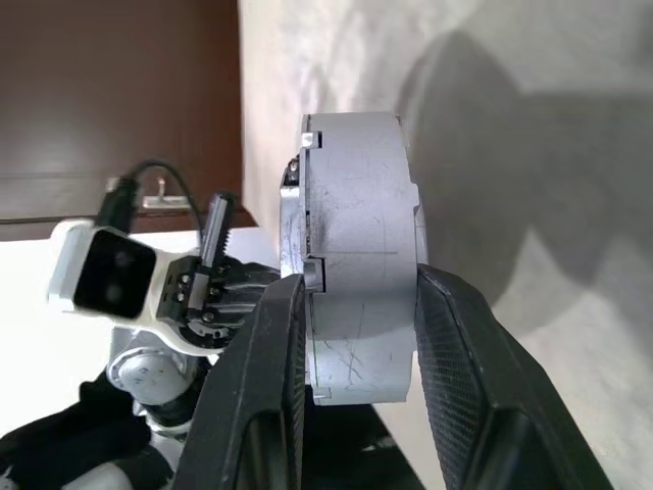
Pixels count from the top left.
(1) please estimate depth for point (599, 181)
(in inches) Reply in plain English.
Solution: The distance from the camera to point (599, 181) is 3.8 inches.
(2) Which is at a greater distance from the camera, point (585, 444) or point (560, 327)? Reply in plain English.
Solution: Between point (560, 327) and point (585, 444), the one that lies farther from the camera is point (560, 327).
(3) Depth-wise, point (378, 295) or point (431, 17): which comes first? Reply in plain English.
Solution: Out of point (378, 295) and point (431, 17), closest to the camera is point (378, 295).
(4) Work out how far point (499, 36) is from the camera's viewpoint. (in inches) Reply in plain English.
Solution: From where the picture was taken, point (499, 36) is about 5.0 inches away.
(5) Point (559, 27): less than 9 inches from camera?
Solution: yes
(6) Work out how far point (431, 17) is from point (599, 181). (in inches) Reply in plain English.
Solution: Point (431, 17) and point (599, 181) are 3.9 inches apart.
